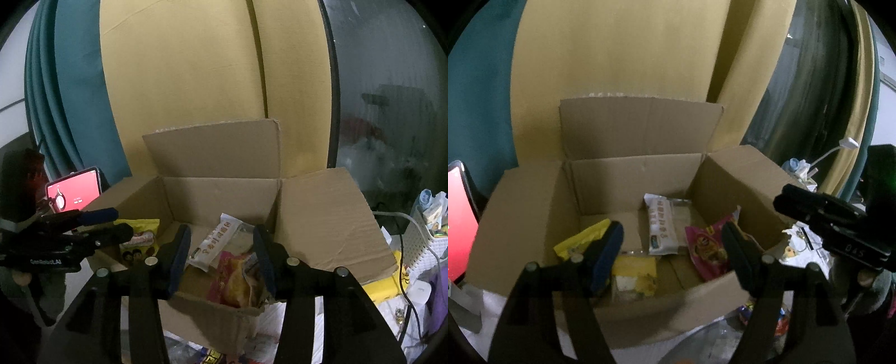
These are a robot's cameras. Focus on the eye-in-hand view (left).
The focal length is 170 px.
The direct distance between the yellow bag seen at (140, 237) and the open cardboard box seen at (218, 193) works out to 17 cm.
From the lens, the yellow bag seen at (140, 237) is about 27 cm away.
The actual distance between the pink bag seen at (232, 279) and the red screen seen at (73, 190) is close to 51 cm.
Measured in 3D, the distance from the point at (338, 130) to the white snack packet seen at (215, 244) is 32 cm.
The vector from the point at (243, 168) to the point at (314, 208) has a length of 15 cm.
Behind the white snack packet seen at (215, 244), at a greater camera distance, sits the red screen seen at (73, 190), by 8 cm.
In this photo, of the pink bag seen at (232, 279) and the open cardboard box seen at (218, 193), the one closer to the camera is the pink bag.
